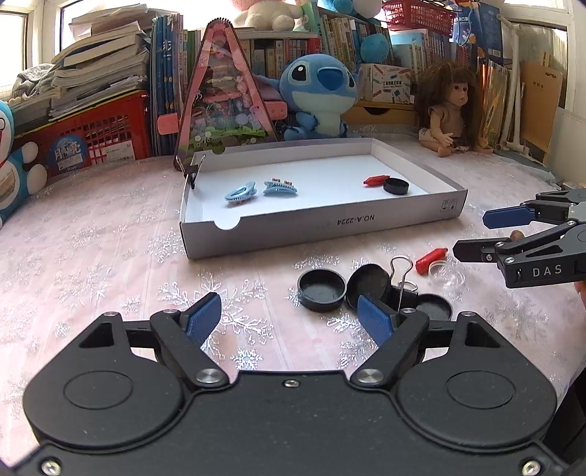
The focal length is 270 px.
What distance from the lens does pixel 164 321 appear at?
0.09 m

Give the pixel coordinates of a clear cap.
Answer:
(445, 273)

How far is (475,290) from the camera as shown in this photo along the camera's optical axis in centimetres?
18.1

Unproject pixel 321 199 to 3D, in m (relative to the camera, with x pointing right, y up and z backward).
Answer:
(0.034, 0.036, -0.311)

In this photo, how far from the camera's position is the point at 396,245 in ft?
0.77

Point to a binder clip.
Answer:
(402,282)

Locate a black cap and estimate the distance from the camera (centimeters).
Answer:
(321, 289), 18.6 centimeters

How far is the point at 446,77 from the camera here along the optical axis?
464 millimetres

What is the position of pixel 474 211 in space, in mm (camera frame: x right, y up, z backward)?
(239, 26, -299)

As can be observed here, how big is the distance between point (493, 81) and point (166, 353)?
37.43 inches

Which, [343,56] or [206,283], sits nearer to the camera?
[206,283]

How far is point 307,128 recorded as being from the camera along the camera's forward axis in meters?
0.45

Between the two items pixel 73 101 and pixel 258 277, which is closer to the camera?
pixel 258 277

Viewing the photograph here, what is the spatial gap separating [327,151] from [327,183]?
115 mm

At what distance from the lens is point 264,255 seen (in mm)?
224

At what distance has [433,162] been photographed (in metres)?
0.46

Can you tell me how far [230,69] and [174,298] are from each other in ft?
1.19

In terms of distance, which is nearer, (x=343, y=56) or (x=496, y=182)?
(x=496, y=182)

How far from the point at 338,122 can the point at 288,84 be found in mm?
116

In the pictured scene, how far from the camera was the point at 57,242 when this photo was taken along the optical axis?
0.763ft
